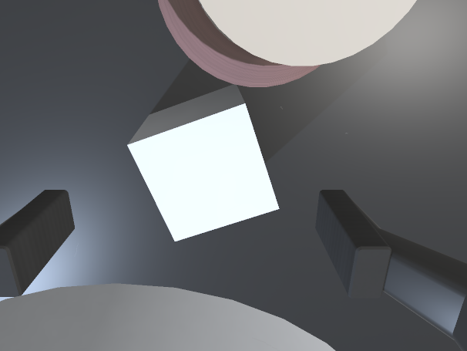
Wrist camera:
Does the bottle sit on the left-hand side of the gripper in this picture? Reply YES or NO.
NO

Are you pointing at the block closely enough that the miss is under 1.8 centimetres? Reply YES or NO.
YES

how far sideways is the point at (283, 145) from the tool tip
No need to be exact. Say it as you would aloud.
Right by four centimetres

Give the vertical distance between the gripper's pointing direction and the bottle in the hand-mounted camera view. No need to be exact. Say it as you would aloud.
Up by five centimetres

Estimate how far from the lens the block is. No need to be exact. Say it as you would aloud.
Thirteen centimetres

